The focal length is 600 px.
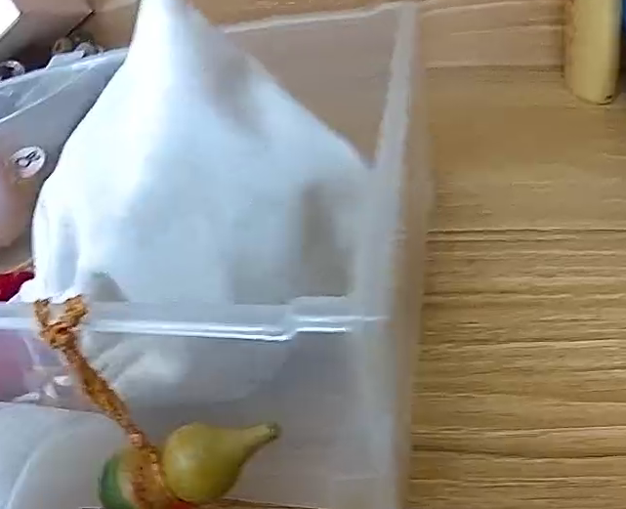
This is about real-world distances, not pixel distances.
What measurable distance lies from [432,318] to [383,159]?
84mm

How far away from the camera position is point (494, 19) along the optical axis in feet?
1.040

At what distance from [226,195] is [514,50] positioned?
0.866 ft

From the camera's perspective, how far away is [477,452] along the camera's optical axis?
0.149 meters

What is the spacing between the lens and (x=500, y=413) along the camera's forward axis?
0.157 metres

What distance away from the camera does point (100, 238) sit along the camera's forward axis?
12.6cm

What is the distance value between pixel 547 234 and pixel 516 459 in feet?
0.320

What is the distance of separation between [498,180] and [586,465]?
13.5 centimetres

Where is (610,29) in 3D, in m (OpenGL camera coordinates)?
(0.146, 0.116, -0.257)

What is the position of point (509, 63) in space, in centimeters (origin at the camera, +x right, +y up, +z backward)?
(11.6, 11.6, -33.2)

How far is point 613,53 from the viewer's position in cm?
26.6

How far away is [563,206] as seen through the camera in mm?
225

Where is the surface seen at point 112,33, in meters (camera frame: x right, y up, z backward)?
(-0.118, 0.141, -0.342)

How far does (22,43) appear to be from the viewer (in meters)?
0.291

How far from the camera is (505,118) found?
28.6 cm

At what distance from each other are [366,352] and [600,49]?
25.6 centimetres

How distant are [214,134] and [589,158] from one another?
189mm

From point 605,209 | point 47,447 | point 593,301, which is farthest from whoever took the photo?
point 605,209

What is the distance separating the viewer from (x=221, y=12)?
0.332 metres

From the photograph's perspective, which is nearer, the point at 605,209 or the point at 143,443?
the point at 143,443

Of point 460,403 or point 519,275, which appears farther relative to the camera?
point 519,275

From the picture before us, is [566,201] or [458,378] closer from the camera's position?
[458,378]

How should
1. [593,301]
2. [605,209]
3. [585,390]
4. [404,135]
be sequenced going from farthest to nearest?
[605,209] → [593,301] → [585,390] → [404,135]
